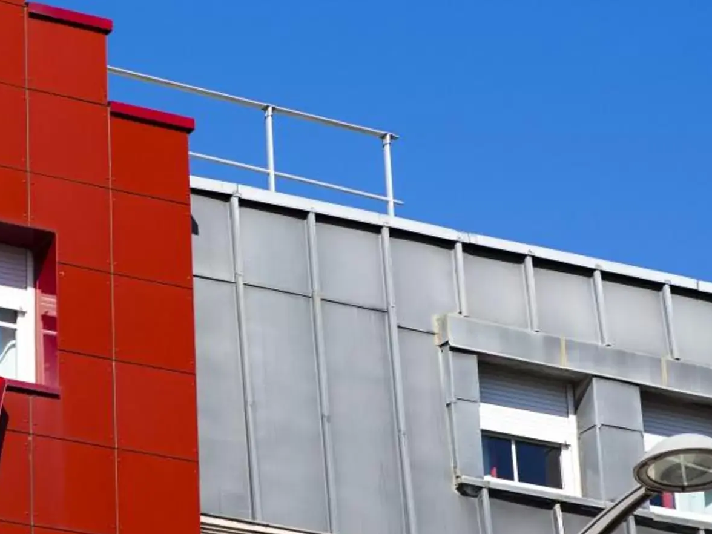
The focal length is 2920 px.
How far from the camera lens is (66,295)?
29.2 meters

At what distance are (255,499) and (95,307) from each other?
2784 millimetres

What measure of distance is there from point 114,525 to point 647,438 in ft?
26.9

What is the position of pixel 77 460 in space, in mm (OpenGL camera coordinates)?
(-2719, -1895, -28438)

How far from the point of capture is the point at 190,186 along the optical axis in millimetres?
31329

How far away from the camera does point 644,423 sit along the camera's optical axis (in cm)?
3431

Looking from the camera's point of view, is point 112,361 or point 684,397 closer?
point 112,361

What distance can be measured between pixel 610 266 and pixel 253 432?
5.87 meters

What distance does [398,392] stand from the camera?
32.2 m

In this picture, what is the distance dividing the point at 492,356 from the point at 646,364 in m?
2.18

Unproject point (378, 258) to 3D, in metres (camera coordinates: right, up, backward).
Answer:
(0.25, 0.10, -32.97)

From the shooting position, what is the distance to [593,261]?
34.6 meters

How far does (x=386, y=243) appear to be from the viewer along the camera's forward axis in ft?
109

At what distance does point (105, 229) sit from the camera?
97.7ft

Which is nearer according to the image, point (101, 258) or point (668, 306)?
point (101, 258)

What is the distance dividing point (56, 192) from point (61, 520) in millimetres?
3538

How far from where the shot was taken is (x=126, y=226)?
29972mm

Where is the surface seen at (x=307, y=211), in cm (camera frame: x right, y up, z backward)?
(-54, 62, -3254)

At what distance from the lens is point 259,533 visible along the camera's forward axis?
30107mm

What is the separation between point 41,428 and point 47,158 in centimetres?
297
